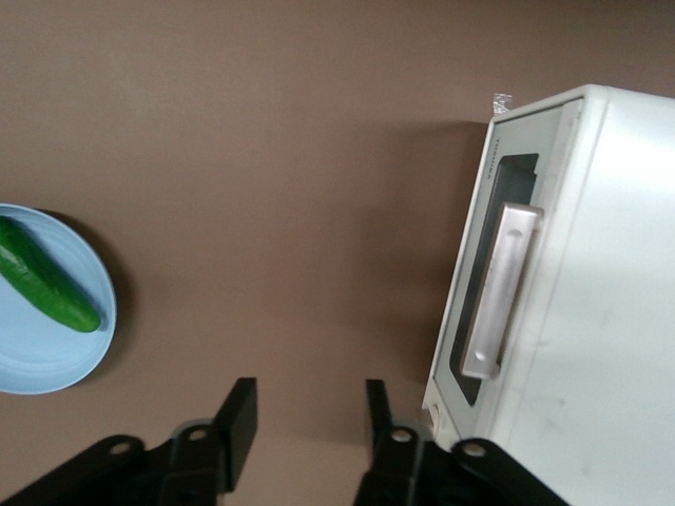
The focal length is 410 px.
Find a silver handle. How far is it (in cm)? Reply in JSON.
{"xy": [519, 221], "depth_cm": 28.9}
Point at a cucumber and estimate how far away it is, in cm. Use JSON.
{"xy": [36, 276], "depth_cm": 43.8}
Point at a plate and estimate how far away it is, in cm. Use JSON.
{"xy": [45, 355], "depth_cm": 49.7}
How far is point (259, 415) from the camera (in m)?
0.527
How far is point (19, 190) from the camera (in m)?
0.463
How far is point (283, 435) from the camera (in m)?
0.533
